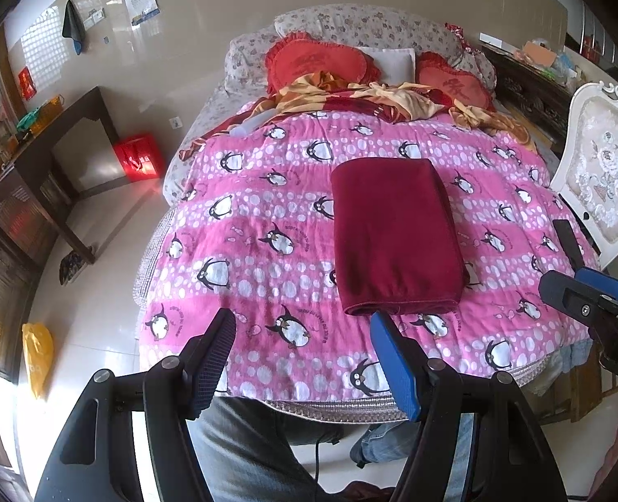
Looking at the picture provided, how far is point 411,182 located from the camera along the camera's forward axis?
377 mm

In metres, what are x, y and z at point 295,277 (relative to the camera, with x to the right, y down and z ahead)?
(-0.019, 0.037, 0.355)

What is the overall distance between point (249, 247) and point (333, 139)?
29.4 cm

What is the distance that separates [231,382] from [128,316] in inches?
39.37

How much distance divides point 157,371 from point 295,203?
38.5cm

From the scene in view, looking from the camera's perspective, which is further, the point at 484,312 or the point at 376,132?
the point at 376,132

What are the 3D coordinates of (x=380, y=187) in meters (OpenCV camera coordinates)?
(0.115, -0.102, 0.380)

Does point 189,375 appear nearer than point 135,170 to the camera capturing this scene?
Yes

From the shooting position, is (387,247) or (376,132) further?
(376,132)

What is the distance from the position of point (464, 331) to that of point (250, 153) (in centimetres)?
51.7

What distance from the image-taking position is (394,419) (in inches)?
9.78

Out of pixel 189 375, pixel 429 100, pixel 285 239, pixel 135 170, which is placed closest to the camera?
pixel 189 375

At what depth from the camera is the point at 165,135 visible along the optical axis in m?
1.35

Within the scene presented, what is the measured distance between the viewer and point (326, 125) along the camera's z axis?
51.3cm

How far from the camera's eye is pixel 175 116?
1.27 metres

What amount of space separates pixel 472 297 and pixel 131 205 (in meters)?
1.77

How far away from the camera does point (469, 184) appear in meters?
0.44

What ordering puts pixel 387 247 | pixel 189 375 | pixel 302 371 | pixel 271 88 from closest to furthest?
pixel 189 375 → pixel 302 371 → pixel 387 247 → pixel 271 88

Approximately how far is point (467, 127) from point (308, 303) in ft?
2.08

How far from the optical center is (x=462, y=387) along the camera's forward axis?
0.06 meters

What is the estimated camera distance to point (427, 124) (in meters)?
0.53

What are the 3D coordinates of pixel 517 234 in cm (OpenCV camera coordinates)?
(42.1, -3.4, 37.6)

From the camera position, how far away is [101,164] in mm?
1346
